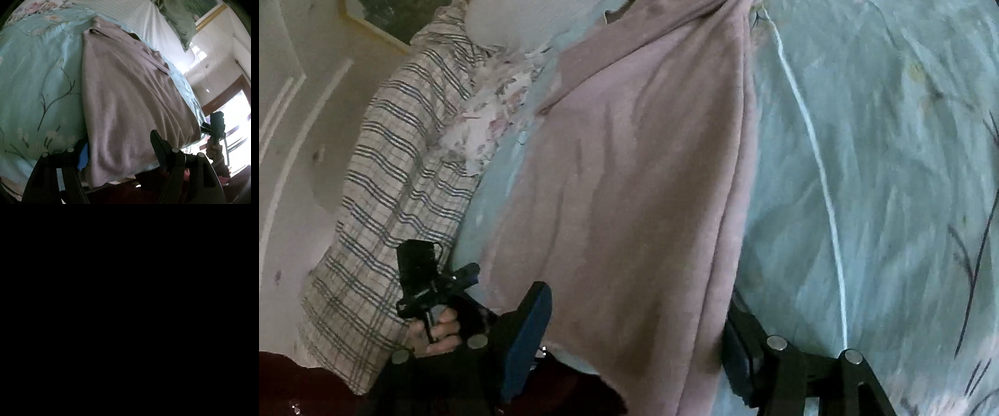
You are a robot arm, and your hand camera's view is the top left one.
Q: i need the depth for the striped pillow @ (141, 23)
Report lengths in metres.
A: The depth is 0.472 m.
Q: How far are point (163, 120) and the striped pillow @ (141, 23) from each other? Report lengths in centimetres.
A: Best guess: 63.8 cm.
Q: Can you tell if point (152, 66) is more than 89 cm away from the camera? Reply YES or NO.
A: NO
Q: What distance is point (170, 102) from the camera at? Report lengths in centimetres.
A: Depth: 32.0 cm.
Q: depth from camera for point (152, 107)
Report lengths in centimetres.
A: About 22.0 cm.
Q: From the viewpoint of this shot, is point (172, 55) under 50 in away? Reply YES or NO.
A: YES
